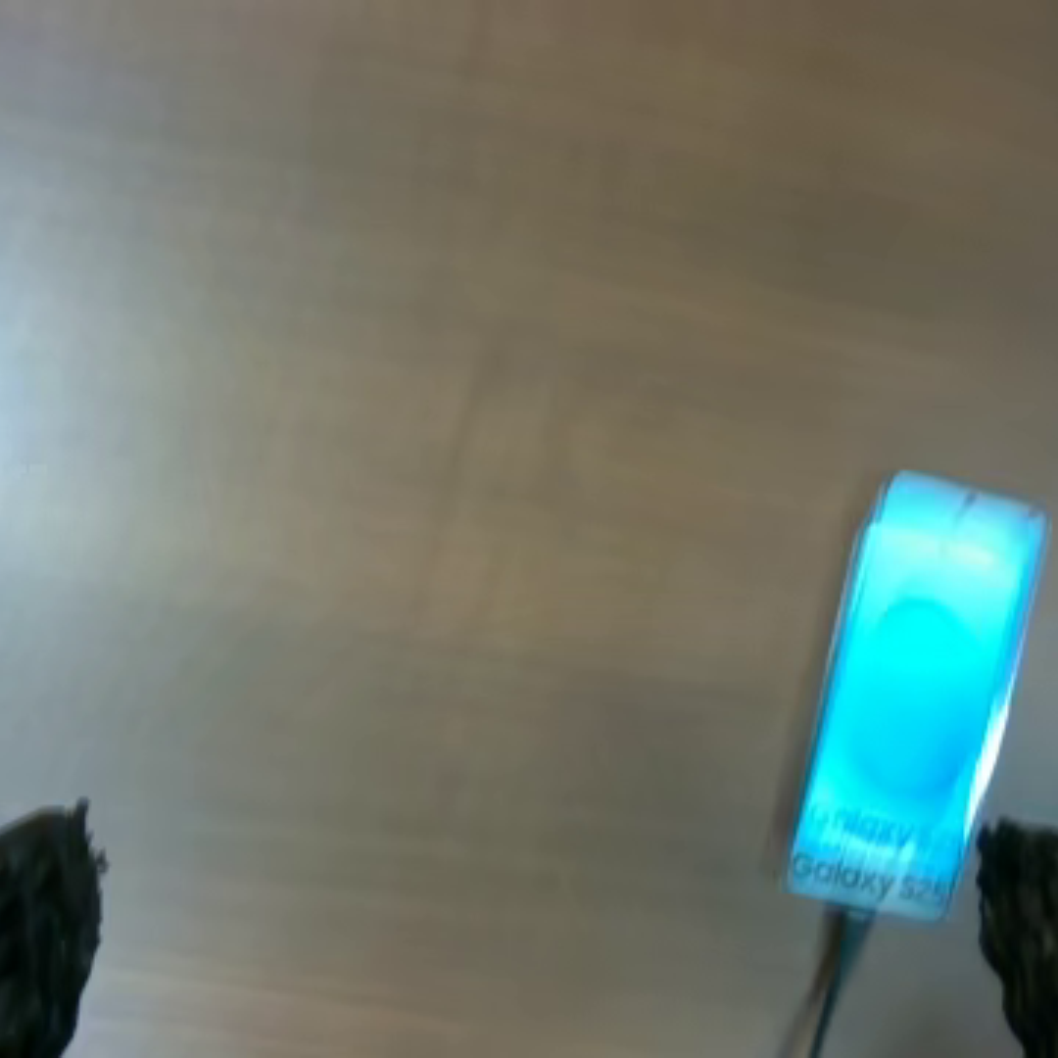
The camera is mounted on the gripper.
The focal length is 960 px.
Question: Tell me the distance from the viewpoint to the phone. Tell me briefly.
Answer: Close to 358 mm.

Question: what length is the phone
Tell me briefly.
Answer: Somewhere around 165 mm.

